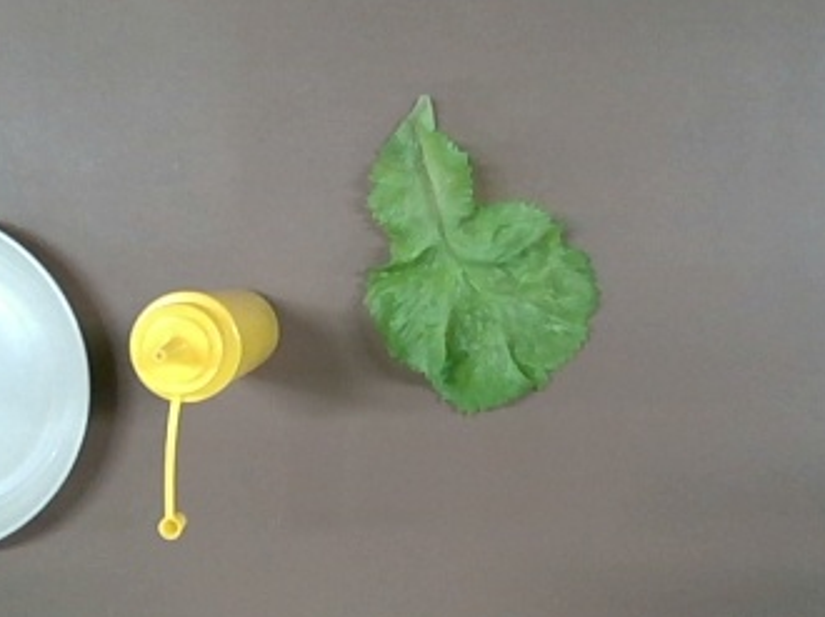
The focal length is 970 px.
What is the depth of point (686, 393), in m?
0.535
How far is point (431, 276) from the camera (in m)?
0.529
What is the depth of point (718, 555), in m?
0.540
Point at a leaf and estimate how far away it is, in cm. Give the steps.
Position in the image: (481, 301)
Opposite edges: (370, 187), (559, 369)
Size in the image = √((559 - 370)² + (369 - 187)²) = 262 px
Physical size ≈ 14.4 cm
Depth = focal length × physical size / size in the image = 970 × 14.4 / 262 = 53.3 cm
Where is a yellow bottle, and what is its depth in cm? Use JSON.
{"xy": [198, 343], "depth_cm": 40.1}
